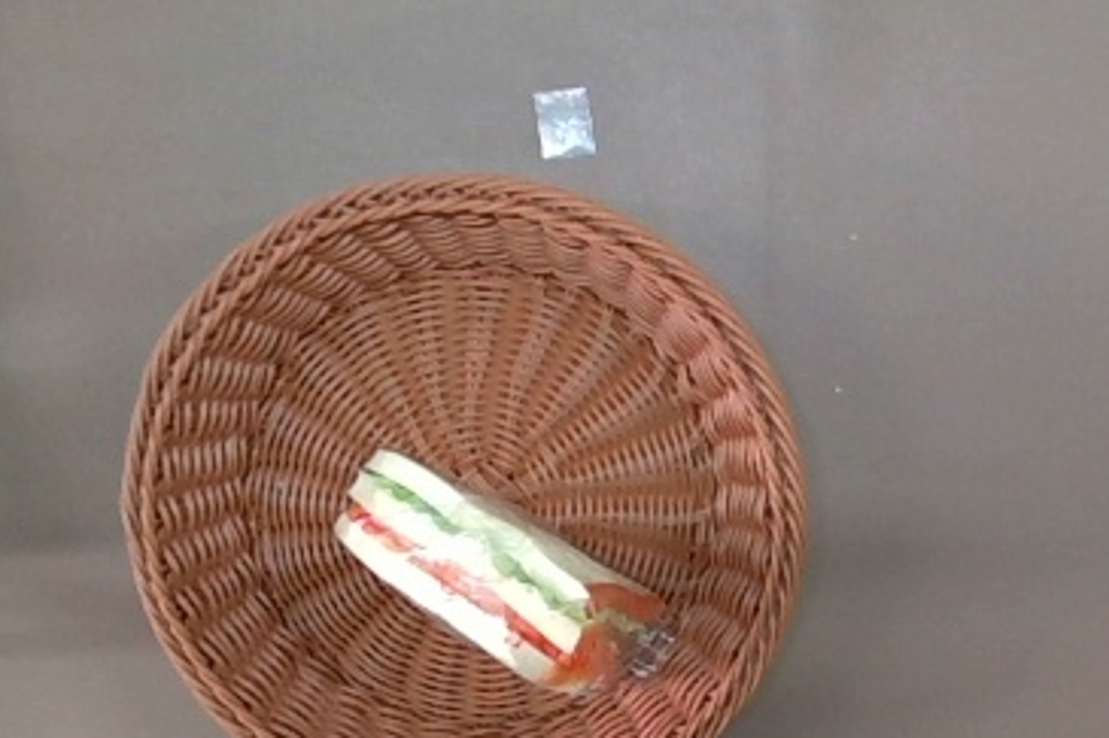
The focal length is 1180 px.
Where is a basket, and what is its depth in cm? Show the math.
Pixel: (293, 344)
Endpoints: (123, 504), (806, 504)
Apparent size = 806 - 123 = 683 px
Actual size ~ 29.6 cm
Depth = focal length * actual size / apparent size = 1180 * 29.6 / 683 = 51.1 cm
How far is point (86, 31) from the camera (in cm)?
51.8
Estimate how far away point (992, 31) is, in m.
0.545
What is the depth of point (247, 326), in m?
0.510
